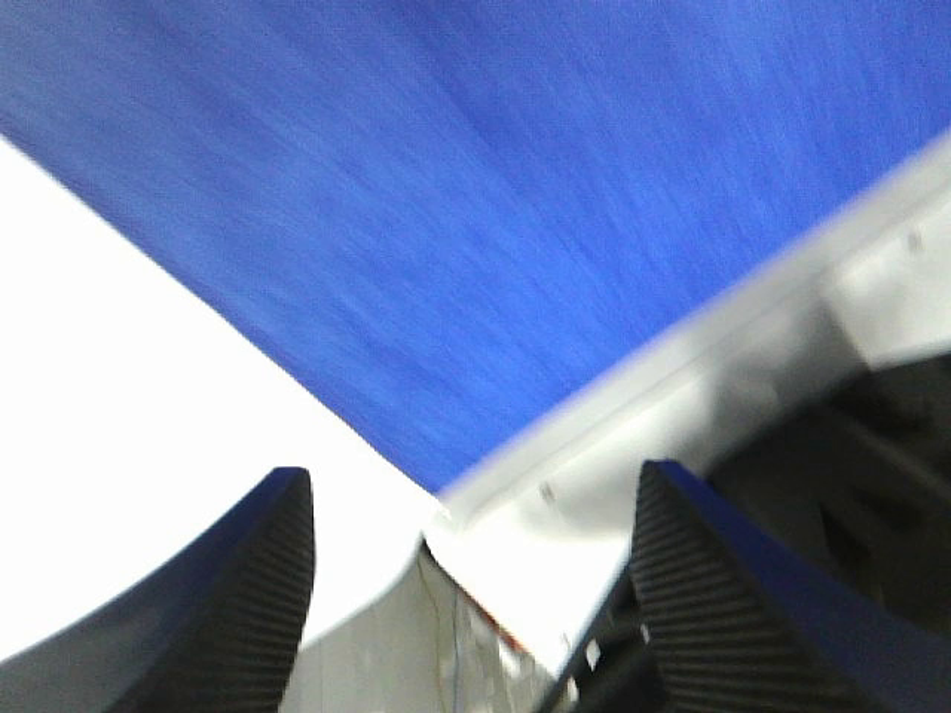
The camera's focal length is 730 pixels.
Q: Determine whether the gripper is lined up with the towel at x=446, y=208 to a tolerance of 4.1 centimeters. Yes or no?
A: Yes
